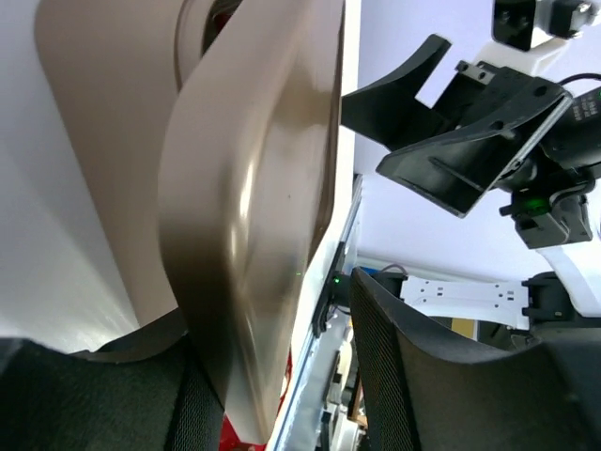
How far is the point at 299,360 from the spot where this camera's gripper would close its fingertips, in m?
0.486

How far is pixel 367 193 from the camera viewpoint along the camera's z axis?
931 mm

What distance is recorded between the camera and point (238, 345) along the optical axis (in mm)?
79

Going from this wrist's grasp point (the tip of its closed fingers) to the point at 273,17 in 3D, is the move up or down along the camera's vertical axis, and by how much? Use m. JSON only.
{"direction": "up", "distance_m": 0.066}

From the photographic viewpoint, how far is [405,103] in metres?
0.311

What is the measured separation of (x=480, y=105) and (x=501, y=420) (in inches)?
11.14

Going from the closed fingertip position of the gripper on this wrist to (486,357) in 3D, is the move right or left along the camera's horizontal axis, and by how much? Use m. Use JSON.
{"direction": "right", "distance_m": 0.025}

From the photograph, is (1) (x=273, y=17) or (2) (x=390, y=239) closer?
(1) (x=273, y=17)

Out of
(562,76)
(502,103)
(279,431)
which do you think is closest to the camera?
(502,103)

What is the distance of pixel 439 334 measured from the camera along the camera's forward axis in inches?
3.12

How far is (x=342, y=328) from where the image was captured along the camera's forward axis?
2.956 ft

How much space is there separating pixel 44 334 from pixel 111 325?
34 millimetres

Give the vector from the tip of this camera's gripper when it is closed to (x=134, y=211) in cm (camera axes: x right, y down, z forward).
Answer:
(-7.4, -2.6, 2.2)

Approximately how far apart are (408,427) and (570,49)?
0.737 meters

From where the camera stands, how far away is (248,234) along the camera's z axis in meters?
0.065

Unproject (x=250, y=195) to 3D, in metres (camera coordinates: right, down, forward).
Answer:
(-0.009, -0.005, 0.063)

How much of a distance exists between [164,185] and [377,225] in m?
0.962

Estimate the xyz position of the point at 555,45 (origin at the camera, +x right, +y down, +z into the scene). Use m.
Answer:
(0.189, -0.135, 0.271)

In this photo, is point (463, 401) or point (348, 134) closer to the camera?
point (463, 401)

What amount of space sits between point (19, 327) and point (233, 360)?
0.094 meters

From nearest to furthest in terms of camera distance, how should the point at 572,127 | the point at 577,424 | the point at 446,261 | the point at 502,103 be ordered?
the point at 577,424 → the point at 502,103 → the point at 572,127 → the point at 446,261

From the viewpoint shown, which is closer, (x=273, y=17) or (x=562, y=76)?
(x=273, y=17)

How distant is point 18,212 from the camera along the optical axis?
0.120 metres

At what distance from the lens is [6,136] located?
112mm

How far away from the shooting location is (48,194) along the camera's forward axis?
129 mm

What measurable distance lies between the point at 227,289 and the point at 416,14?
70.5cm

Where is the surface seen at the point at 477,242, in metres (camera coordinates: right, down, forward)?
(0.445, 0.039, 0.927)
